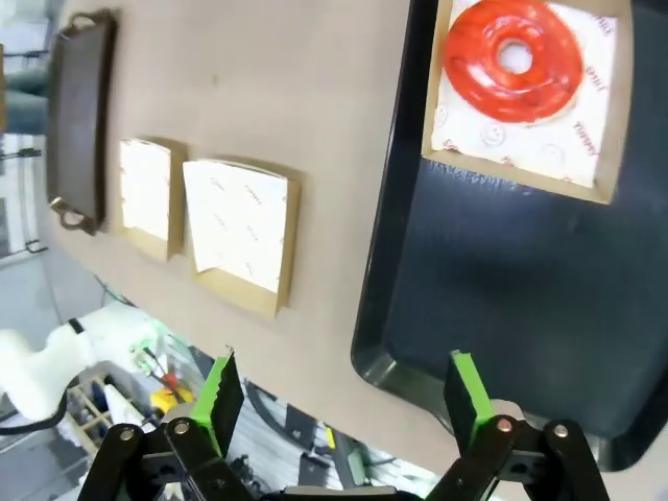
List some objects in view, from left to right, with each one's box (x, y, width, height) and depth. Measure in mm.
1. black baking tray: [46, 9, 71, 226]; 512 mm
2. cardboard box: [117, 138, 71, 124]; 472 mm
3. cardboard box: [190, 159, 111, 159]; 410 mm
4. black baking tray: [352, 0, 316, 471]; 255 mm
5. cardboard box: [422, 0, 211, 204]; 197 mm
6. red frosted donut: [444, 0, 139, 122]; 203 mm

